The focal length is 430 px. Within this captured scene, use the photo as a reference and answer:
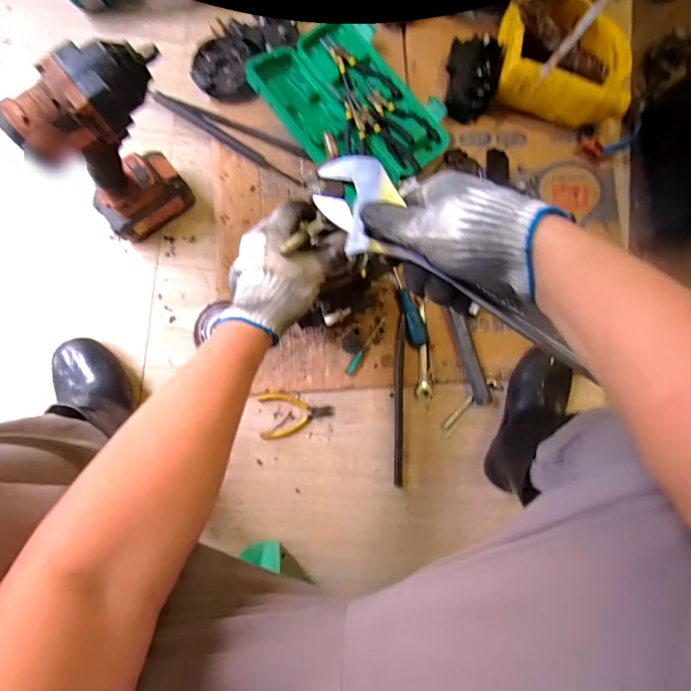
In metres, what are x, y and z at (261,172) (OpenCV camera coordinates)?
(-0.137, -0.283, 0.700)

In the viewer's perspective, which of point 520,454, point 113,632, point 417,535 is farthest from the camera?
point 417,535

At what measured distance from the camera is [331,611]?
325 mm

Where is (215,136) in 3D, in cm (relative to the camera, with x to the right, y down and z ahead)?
(-21.0, -33.7, 69.2)

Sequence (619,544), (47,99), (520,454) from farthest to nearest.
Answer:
(520,454) > (47,99) > (619,544)

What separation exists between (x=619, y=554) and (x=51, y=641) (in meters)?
0.34

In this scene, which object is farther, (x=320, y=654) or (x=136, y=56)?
(x=136, y=56)

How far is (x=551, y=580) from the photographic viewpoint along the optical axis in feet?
1.00

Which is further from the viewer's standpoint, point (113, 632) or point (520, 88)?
point (520, 88)

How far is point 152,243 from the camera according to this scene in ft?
2.27

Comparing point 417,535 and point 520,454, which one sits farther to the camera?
point 417,535

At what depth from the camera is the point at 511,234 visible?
257 millimetres

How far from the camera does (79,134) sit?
44.3 centimetres

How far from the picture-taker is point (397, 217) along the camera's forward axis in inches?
12.19

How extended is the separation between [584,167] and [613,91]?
0.367 feet

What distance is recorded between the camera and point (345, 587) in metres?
0.67

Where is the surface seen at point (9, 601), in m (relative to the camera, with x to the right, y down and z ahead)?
(-0.175, 0.134, 0.224)

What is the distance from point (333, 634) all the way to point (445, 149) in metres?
0.69

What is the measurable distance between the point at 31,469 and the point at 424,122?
0.70m

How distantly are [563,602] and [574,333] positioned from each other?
0.19 meters

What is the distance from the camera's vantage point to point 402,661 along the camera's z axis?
291 mm

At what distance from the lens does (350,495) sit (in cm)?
68.7

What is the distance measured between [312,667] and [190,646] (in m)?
0.09
